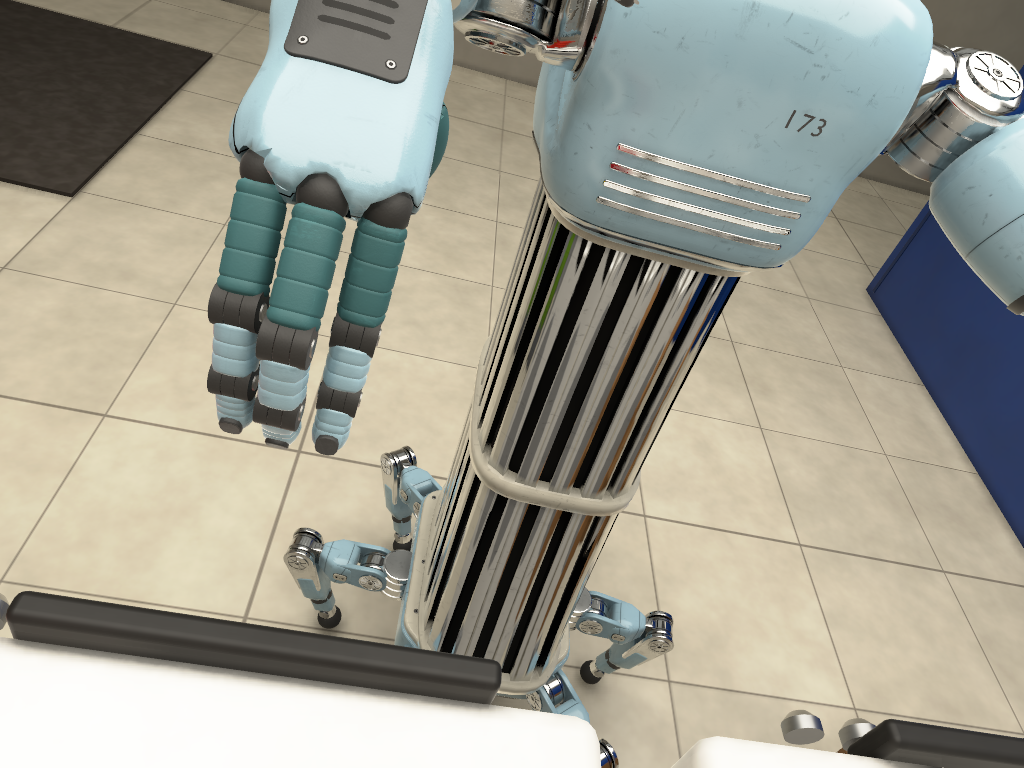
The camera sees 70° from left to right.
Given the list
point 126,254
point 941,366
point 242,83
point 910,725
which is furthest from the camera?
point 242,83

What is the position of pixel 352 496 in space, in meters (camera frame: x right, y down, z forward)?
(-0.377, 0.266, 1.728)

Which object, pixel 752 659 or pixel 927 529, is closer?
pixel 752 659

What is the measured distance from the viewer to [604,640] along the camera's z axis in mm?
1619

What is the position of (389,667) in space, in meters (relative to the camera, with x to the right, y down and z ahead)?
(-0.092, 0.213, 0.550)

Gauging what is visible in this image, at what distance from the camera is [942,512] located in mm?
2257

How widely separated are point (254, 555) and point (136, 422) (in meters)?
0.468

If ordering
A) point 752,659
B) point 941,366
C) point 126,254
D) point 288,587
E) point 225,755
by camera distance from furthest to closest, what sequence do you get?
point 941,366, point 126,254, point 752,659, point 288,587, point 225,755

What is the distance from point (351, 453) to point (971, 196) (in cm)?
146.9

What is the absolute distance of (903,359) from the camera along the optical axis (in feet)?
9.517

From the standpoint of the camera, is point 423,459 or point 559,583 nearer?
point 559,583

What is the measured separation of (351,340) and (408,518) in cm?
142.5

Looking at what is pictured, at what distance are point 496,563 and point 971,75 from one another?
0.792m

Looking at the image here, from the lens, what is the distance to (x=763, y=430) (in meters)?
2.327

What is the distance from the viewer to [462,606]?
1.135 m

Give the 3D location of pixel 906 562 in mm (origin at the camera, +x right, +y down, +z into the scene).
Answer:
(1109, 502, 2052)

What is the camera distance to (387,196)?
19.7 cm

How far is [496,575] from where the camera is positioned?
3.480 feet

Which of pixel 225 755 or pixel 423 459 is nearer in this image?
pixel 225 755

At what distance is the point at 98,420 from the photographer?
1700 millimetres

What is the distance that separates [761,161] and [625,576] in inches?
51.19

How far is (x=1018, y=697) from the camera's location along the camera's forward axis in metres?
1.803

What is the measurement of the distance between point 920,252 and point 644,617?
2330 mm
